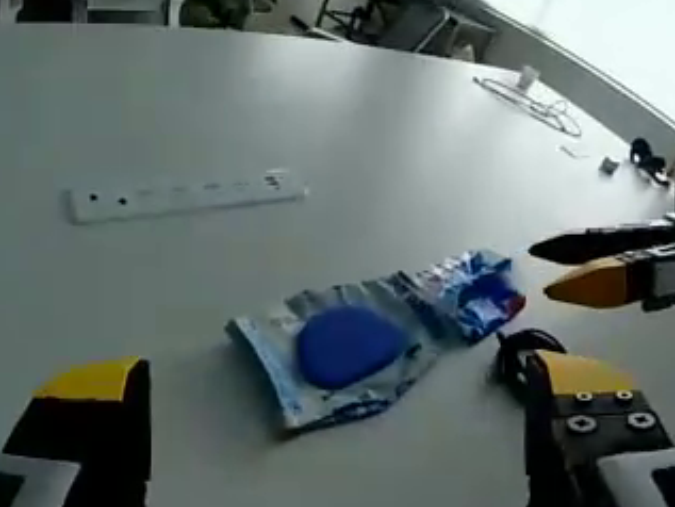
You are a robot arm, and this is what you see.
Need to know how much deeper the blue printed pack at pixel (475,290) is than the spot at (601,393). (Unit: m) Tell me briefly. Around 0.434 meters, I think.
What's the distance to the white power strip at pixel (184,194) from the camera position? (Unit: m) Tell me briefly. Roughly 0.499 meters from the viewpoint.
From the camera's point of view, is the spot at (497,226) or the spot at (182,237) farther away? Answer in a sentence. The spot at (497,226) is further.
